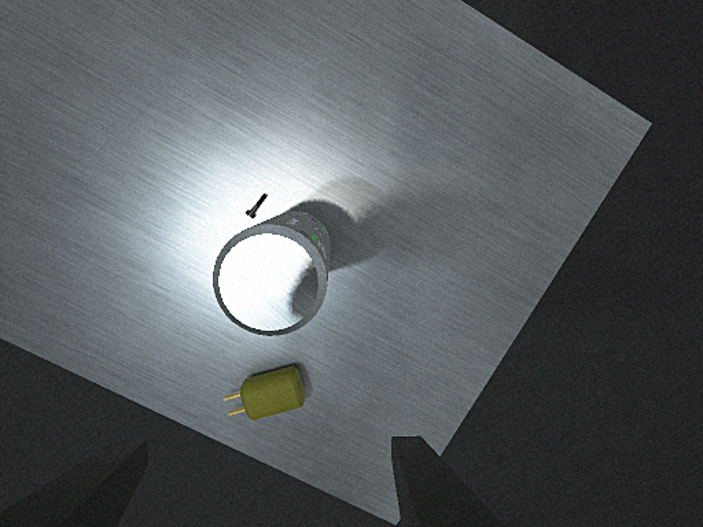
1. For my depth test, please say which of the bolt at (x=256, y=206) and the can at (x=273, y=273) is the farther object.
The bolt, I'd say.
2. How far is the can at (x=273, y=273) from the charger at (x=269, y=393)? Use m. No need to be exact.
It's about 0.16 m.
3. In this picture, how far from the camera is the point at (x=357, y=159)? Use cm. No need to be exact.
About 32 cm from the camera.
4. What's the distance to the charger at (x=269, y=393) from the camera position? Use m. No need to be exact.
0.32 m from the camera.
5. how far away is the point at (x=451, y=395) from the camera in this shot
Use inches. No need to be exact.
14 in from the camera.
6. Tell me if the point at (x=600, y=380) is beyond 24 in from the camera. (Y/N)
N
